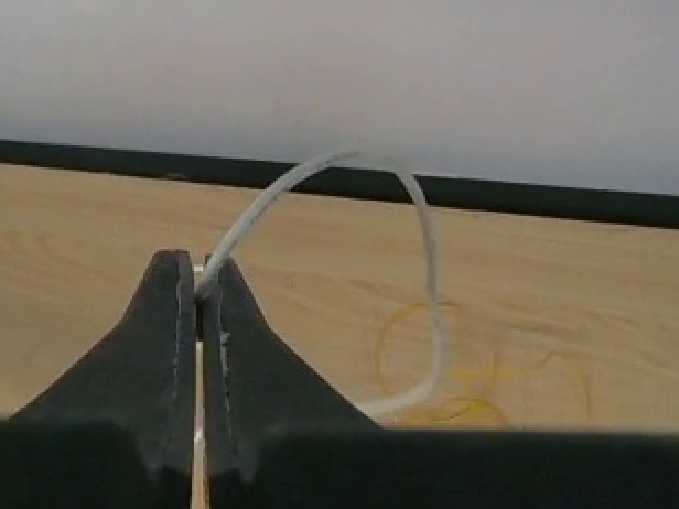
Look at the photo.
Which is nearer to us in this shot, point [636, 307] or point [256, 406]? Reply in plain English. Point [256, 406] is the nearer one.
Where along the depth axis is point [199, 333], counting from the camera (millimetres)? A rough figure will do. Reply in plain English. Approximately 107 mm.
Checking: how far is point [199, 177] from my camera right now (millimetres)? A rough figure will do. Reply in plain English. It's about 748 mm away.
